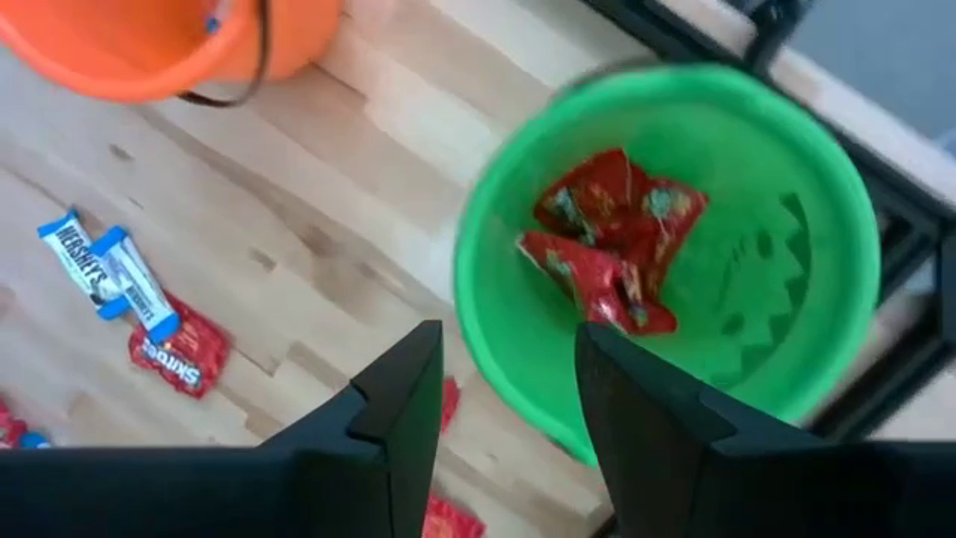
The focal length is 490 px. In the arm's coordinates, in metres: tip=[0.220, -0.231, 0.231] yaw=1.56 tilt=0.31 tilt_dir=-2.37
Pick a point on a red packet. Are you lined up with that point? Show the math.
Red packet: at (187, 359)
Where the gripper would land: (561, 258)
Error right in the picture ≈ -0.304 m
Error up in the picture ≈ -0.100 m
Picture right, in the arm's axes = (cos(yaw), sin(yaw)) = (cos(1.56), sin(1.56)) = (0.011, 1.000)
Picture up, in the arm's axes = (-sin(yaw), cos(yaw)) = (-1.000, 0.011)
Move = error right × picture right + error up × picture up = -0.304 × (0.011, 1.000) + (-0.100) × (-1.000, 0.011) = (0.097, -0.305) m
Goal = tip + move = (0.220, -0.231) + (0.097, -0.305) = (0.317, -0.536) m
Distance to move = √(0.097² + (-0.305)²) = 0.320 m
Lined up (within 0.02 m)? 0.320 ≥ 0.02, so no
